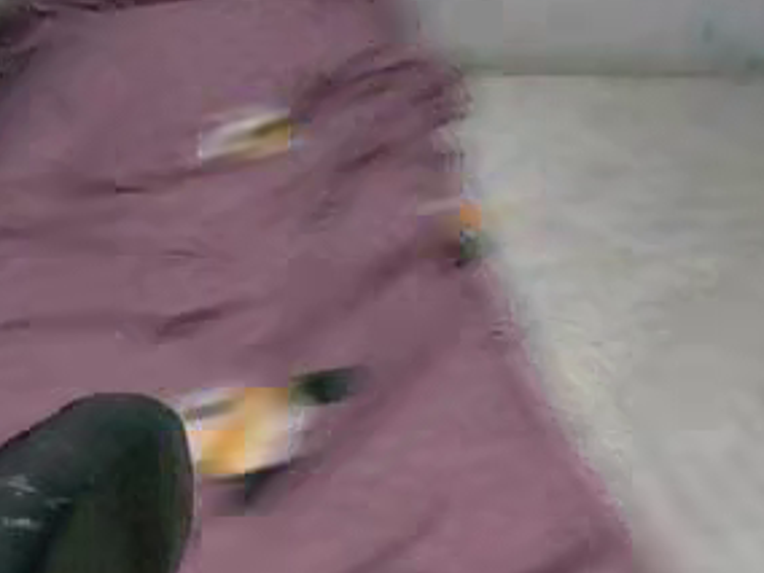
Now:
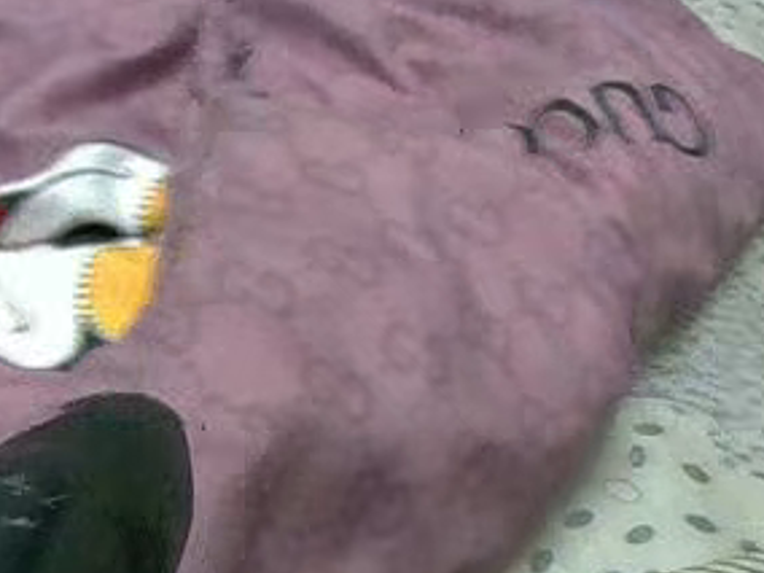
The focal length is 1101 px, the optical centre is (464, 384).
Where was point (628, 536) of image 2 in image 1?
out of view
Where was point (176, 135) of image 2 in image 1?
out of view
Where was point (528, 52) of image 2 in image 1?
out of view
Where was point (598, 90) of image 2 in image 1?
out of view
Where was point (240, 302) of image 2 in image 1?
out of view
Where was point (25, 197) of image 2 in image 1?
out of view
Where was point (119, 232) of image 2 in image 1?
out of view
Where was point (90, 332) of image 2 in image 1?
out of view
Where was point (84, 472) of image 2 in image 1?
on the gripper
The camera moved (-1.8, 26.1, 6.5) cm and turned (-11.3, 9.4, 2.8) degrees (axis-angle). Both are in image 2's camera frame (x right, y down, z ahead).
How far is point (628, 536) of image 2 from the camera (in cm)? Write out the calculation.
In image 1: out of view, so can't triangulate
Depth by eye ≈ 27.9 cm
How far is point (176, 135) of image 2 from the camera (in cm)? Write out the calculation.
In image 1: out of view, so can't triangulate
Depth by eye ≈ 33.5 cm
